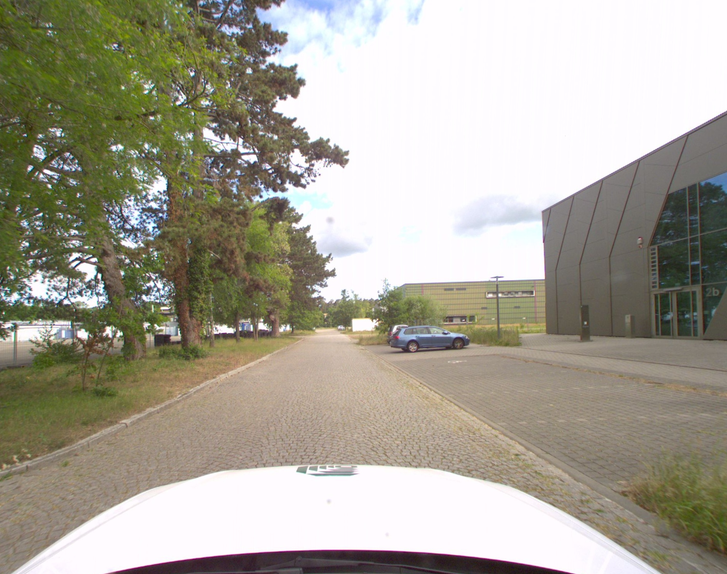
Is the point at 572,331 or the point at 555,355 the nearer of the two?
the point at 555,355

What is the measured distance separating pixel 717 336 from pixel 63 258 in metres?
24.6

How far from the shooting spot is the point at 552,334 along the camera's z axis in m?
30.5

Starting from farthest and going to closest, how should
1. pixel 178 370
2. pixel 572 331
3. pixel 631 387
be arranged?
pixel 572 331
pixel 178 370
pixel 631 387

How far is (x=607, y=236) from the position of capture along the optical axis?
2565 cm

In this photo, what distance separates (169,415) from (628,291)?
84.3ft

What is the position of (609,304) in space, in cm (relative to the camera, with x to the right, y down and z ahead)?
(1513, 122, 2522)

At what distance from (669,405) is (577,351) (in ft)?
34.7

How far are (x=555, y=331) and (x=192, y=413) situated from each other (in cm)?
3004

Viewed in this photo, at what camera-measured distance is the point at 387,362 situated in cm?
1710

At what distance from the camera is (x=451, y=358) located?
56.2 feet

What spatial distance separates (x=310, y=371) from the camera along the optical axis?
1265 centimetres

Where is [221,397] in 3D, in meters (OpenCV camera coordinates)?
(-3.43, 2.59, 8.34)

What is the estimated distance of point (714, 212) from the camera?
4255cm

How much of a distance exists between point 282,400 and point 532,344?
60.5 feet

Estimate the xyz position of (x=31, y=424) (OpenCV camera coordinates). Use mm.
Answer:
(-5088, 2057, 4966)

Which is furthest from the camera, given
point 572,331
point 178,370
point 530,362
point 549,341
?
point 572,331

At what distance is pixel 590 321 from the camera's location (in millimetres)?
26806

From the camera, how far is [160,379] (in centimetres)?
977

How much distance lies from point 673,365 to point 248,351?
1679 cm

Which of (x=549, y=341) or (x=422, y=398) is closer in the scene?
(x=422, y=398)

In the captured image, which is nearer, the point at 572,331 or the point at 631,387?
the point at 631,387

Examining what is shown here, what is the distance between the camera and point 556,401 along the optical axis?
7575 mm
